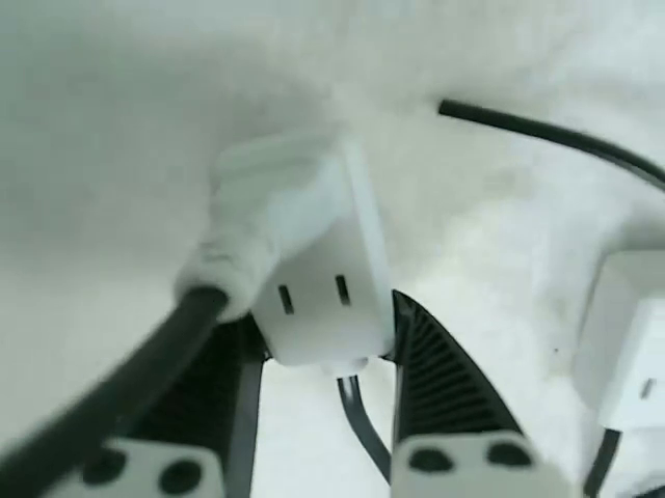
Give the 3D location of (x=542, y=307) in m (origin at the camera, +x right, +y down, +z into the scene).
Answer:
(0.056, 0.016, 0.130)

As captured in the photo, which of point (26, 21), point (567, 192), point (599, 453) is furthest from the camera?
point (599, 453)

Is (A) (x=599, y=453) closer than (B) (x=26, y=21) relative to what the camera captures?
No

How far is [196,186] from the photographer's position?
0.367 ft

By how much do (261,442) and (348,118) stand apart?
103 millimetres

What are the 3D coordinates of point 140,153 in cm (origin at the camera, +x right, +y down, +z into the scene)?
(-4.6, -2.2, 10.8)

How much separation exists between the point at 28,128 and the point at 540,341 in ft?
0.464

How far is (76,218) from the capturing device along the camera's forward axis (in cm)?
11.4

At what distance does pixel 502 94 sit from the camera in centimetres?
10.5

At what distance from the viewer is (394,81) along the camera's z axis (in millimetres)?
103

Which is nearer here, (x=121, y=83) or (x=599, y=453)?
(x=121, y=83)

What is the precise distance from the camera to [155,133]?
0.349ft

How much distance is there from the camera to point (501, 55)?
10.2 centimetres

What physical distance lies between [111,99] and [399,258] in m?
0.077

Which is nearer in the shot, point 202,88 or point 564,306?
point 202,88

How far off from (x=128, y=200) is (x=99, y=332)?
0.133 ft

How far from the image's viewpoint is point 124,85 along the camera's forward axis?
10.2cm

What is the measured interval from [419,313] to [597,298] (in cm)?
5.3

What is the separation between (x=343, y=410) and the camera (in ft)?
0.459

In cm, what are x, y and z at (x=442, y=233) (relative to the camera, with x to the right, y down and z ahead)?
(2.6, -0.4, 12.0)

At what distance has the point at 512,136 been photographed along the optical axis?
0.110 meters

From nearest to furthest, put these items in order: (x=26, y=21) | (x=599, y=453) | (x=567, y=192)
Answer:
(x=26, y=21), (x=567, y=192), (x=599, y=453)

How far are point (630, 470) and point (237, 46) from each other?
0.179 metres
